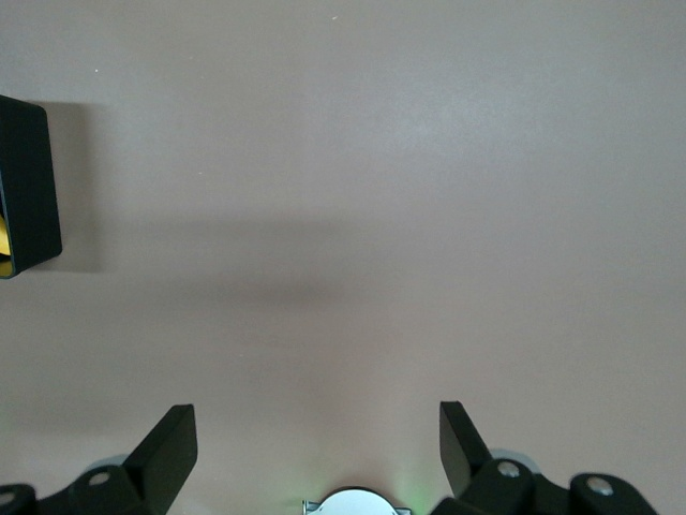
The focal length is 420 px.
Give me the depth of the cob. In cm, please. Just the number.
no cob visible
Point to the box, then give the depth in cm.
(28, 182), 57.4 cm
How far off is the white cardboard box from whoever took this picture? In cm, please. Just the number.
not found
